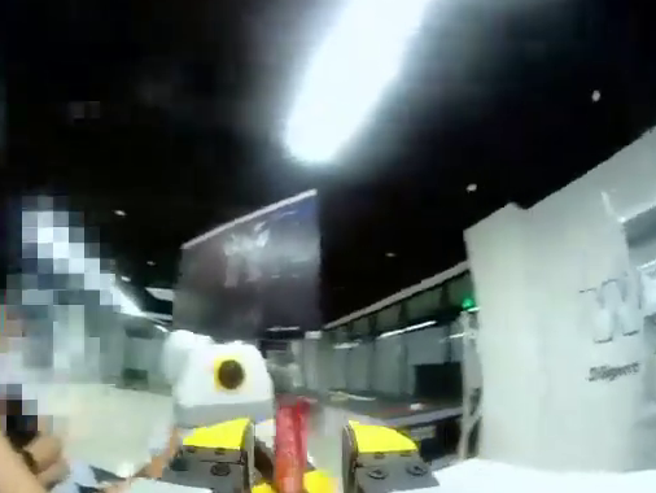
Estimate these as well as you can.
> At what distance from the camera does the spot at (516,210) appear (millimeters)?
I'd say 2076 mm.
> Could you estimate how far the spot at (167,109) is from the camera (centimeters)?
Somewhere near 148.3 cm.
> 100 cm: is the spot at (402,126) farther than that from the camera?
Yes
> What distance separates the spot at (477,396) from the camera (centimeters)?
190.9 cm or so.
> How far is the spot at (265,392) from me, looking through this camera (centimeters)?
Roughly 18.4 cm.
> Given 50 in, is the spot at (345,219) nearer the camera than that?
No
